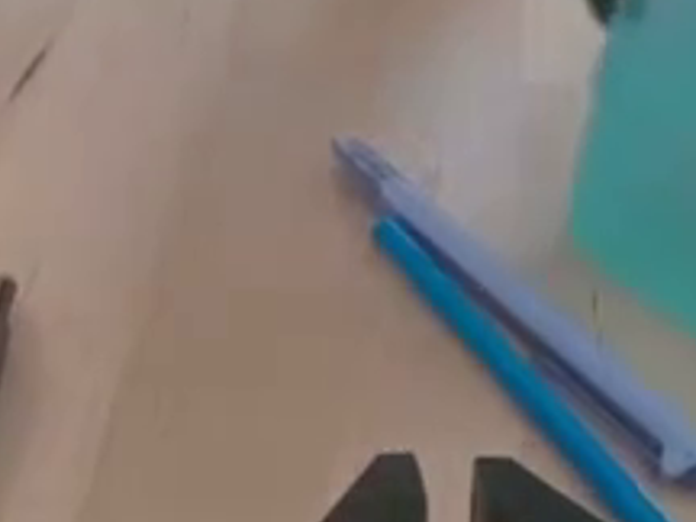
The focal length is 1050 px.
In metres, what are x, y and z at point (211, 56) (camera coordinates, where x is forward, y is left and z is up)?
(0.326, 0.042, 0.062)

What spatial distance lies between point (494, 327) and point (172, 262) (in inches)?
3.28

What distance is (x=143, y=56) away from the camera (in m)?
0.320

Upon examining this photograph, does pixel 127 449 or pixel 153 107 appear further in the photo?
pixel 153 107

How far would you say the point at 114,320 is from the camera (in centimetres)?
25.0

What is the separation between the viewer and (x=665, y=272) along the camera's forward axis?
0.280 meters

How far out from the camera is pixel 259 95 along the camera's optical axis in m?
0.316

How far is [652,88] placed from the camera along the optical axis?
11.42 inches

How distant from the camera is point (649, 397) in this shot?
24.8 cm

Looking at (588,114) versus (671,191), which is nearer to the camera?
(671,191)

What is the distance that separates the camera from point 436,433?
0.799ft

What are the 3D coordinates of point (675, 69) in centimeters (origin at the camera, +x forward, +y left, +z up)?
(30.4, -9.3, 5.4)

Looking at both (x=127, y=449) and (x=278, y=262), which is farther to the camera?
(x=278, y=262)

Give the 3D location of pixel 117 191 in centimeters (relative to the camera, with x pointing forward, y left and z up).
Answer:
(28.0, 6.1, 1.8)

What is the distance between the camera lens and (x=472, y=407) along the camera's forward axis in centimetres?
25.1

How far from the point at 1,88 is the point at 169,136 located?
50 millimetres

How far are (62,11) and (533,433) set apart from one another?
0.194 metres

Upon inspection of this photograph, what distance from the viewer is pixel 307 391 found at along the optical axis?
24.5 centimetres

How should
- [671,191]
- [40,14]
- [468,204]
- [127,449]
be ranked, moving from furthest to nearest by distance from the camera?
[40,14]
[468,204]
[671,191]
[127,449]

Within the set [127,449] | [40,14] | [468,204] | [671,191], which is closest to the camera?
[127,449]

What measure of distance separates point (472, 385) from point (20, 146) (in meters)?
0.136

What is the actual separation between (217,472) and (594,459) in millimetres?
86

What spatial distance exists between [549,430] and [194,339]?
87 millimetres
